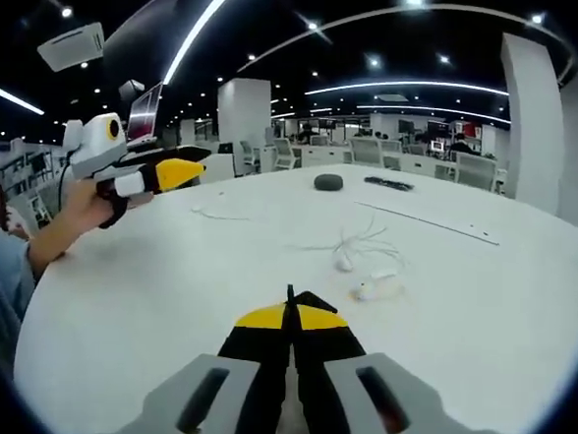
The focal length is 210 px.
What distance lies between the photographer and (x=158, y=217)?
13.60 inches

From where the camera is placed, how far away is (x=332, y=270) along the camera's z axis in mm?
194

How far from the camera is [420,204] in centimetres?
38.5

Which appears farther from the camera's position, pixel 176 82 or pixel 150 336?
pixel 176 82

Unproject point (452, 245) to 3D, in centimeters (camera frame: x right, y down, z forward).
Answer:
(22.1, 3.9, 21.6)

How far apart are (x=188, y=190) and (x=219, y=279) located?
459 mm

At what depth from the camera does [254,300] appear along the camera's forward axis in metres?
0.156

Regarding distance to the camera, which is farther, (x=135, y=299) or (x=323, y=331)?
(x=135, y=299)

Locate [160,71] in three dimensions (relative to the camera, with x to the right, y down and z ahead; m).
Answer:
(-2.598, -2.932, 2.820)

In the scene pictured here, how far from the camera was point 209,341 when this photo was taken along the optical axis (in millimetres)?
114

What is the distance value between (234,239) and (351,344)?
0.215m

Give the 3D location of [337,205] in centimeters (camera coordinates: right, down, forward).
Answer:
(9.2, -2.2, 38.7)

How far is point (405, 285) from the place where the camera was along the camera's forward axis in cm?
16.0

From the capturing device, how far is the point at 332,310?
0.467 ft

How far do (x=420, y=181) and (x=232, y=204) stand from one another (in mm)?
640

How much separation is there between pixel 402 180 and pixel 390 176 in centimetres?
7.3

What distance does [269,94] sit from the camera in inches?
171.14

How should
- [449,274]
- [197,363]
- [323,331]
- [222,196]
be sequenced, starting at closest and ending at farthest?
[197,363], [323,331], [449,274], [222,196]

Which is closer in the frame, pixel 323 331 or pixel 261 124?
pixel 323 331

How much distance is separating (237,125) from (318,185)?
4.235m

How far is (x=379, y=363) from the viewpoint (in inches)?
2.06

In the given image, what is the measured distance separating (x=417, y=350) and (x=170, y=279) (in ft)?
0.711

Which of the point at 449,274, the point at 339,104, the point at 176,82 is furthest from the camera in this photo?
the point at 339,104
